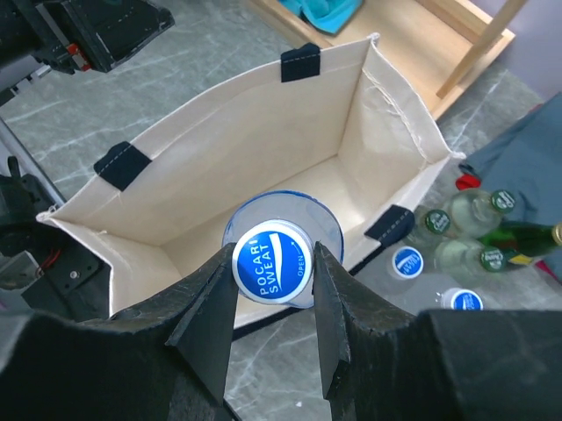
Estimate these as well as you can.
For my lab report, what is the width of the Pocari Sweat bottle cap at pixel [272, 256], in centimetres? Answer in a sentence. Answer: I'd put it at 2.9 centimeters.
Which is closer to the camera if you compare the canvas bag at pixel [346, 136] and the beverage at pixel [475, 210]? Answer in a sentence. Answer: The beverage is nearer the lens.
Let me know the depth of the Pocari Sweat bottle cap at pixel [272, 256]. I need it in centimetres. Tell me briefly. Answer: 12.6 centimeters from the camera.
